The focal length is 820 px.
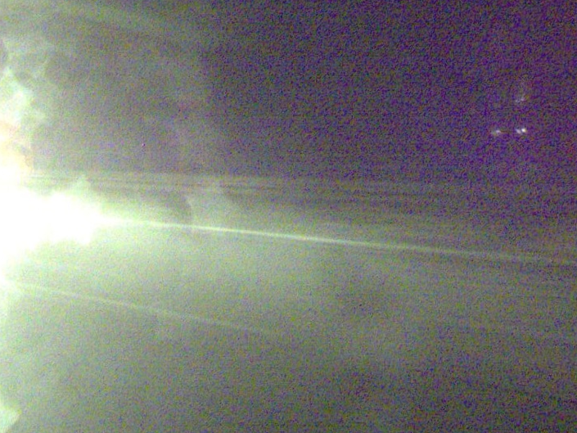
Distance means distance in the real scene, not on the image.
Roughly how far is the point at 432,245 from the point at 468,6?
82.3 ft

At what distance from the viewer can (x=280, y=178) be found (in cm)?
1238

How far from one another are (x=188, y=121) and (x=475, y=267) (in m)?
34.7

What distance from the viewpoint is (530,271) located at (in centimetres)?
956

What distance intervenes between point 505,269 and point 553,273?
1.80 feet

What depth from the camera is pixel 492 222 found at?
10619 millimetres

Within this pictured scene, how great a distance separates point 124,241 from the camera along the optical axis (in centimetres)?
1169

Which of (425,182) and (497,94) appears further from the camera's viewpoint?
(497,94)

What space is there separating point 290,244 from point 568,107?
79.7 feet

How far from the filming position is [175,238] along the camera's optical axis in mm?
12080

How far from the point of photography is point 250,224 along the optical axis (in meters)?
12.4

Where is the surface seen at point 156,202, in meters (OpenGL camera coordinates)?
(-2.38, 0.25, -14.60)

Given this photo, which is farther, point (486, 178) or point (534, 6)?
point (534, 6)

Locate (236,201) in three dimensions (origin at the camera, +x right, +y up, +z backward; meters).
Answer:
(-0.88, 0.25, -13.73)

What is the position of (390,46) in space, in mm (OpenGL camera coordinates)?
(4836, 7850, -38490)

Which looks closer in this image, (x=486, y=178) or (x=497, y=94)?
(x=486, y=178)

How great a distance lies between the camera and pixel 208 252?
10.5m

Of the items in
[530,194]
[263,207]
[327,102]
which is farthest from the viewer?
[327,102]

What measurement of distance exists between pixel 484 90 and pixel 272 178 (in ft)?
87.0

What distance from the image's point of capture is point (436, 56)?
4202 cm

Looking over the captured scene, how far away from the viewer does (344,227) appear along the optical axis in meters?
11.4

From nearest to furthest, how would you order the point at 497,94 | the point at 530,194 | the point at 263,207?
the point at 530,194 → the point at 263,207 → the point at 497,94

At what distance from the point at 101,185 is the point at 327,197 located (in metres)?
5.26
